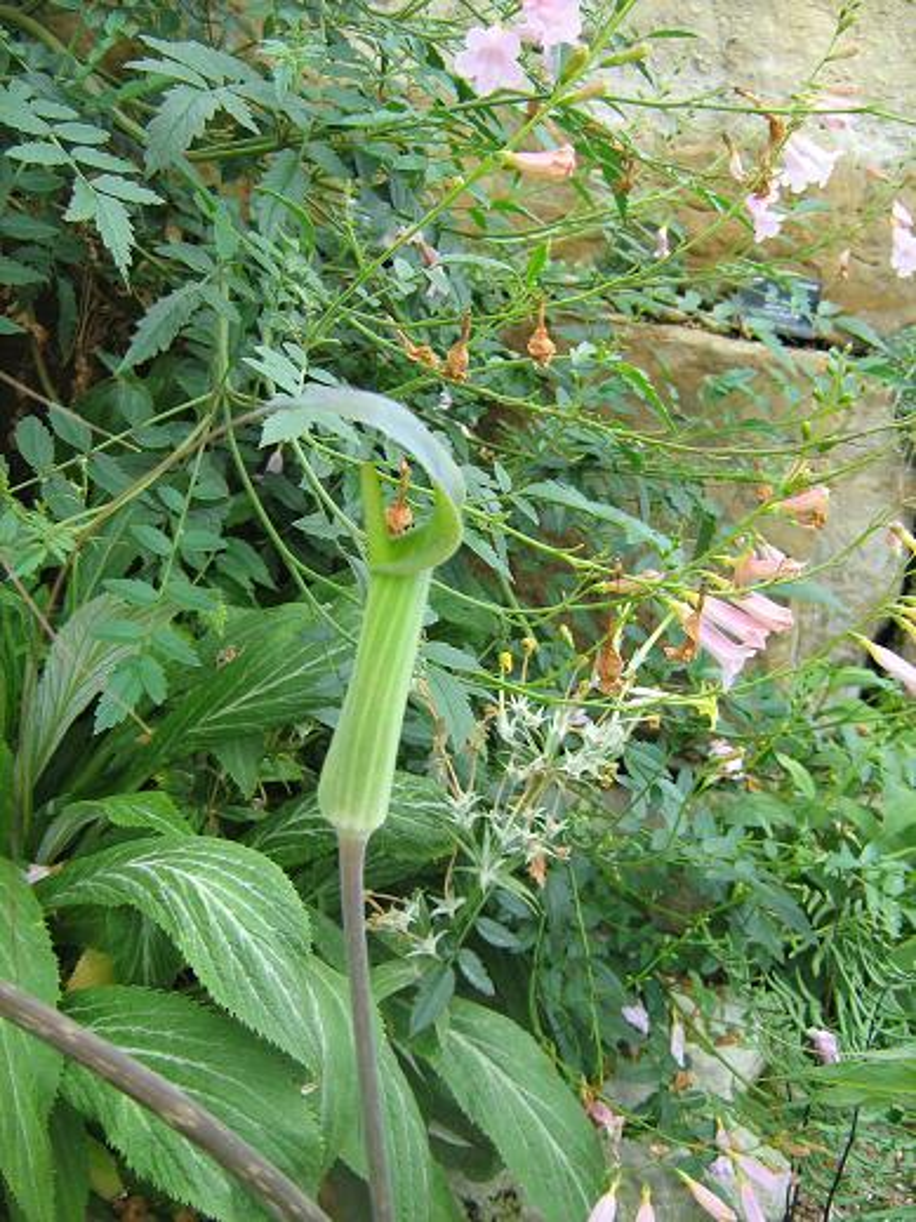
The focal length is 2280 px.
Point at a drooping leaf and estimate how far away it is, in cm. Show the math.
Location: (161, 326)
Edge pixels: (118, 373), (196, 286)
Size in pixels = √((196 − 118)² + (373 − 286)²) = 117 px
Actual size ≈ 5.0 cm
Distance = focal length × actual size ÷ size in pixels = 2280 × 5.0 ÷ 117 = 97.4 cm
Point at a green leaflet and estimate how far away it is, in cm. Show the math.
Location: (210, 919)
Edge pixels: (97, 853), (307, 985)
Size in pixels = √((307 − 97)² + (985 − 853)²) = 248 px
Actual size ≈ 10.8 cm
Distance = focal length × actual size ÷ size in pixels = 2280 × 10.8 ÷ 248 = 99.3 cm
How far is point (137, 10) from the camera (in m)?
1.13
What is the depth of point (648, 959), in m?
1.19
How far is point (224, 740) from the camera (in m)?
1.13
